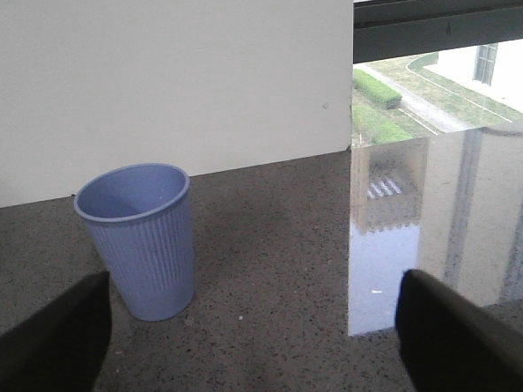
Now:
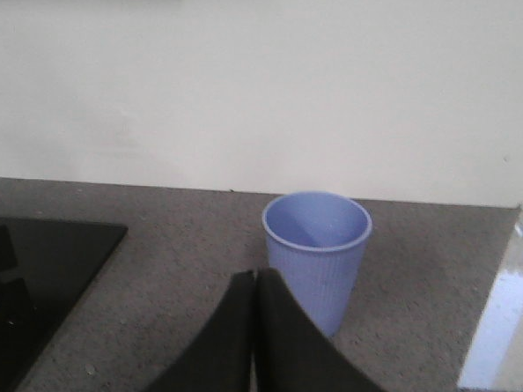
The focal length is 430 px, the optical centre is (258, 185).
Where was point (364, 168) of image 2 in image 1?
[204, 142]
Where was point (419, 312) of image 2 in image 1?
[268, 261]
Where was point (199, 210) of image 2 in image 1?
[36, 222]
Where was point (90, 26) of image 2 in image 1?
out of view
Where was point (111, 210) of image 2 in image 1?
out of view
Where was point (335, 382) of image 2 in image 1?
on the gripper
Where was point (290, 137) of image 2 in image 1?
[122, 126]
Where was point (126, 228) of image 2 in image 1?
out of view
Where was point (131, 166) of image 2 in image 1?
out of view
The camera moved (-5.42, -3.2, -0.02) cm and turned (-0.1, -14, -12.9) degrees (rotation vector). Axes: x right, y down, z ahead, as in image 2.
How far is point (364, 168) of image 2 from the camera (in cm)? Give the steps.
Match in image 1: (204, 142)
Lens distortion: small
Without the rotation = (204, 142) rotated by (0.1, 14, 12.9) degrees = (320, 142)
Shift in x = 320 - 364 = -44 px
Pixels from centre = 320 - 258 = 62 px
Depth = (focal length · move right - pixels from centre · move ahead) / shift = (430 · (-5.42) - 62 · (-0.02)) / (-44) = (-2330.6 - (-1.24)) / (-44) = -2329.36 / (-44) = 52.9 cm
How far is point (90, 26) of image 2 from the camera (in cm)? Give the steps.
Match in image 1: out of view, so can't triangulate
Depth ≈ 50.3 cm
